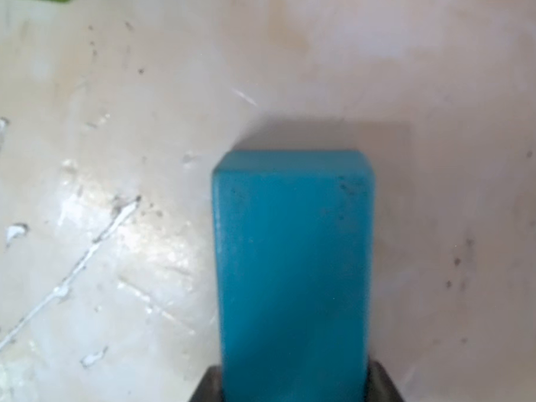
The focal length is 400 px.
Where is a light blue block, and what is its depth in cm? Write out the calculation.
Pixel: (291, 201)
Edges: (221, 339), (367, 339)
Size in the image = 367 - 221 = 146 px
Real size ≈ 2.8 cm
Depth = focal length * real size / size in the image = 400 * 2.8 / 146 = 7.7 cm
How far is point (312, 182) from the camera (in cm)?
7.1
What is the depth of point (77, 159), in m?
0.089
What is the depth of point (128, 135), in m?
0.087
